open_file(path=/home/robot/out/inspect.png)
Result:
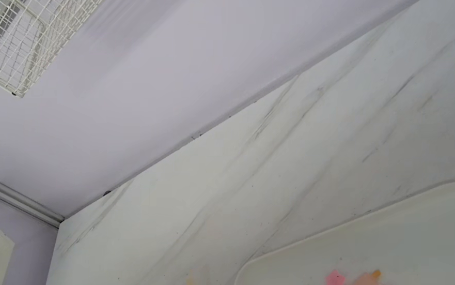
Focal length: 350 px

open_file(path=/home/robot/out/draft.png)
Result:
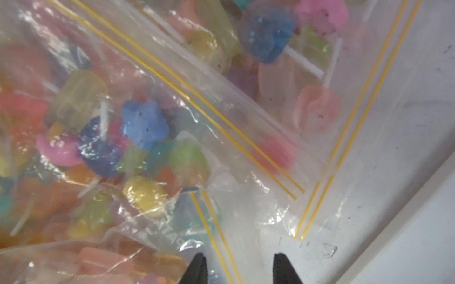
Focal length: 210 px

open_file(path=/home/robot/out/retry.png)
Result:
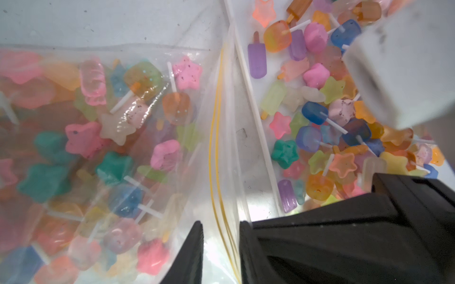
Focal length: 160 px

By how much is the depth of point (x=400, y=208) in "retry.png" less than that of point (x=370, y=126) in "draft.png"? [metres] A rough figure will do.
0.04 m
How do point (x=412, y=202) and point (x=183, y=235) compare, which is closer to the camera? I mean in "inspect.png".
point (x=412, y=202)
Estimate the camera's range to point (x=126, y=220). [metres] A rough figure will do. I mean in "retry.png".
about 0.11 m
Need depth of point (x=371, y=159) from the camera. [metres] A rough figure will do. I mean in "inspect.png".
about 0.45 m
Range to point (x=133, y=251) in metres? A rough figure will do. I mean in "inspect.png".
about 0.61 m
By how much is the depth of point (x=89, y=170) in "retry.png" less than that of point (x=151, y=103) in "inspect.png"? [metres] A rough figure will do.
0.55 m
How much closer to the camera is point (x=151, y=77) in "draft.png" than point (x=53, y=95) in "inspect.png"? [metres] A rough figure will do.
0.52 m
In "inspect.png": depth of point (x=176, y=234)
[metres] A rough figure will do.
about 0.57 m
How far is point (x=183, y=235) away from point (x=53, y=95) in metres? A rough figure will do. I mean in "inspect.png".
about 0.35 m
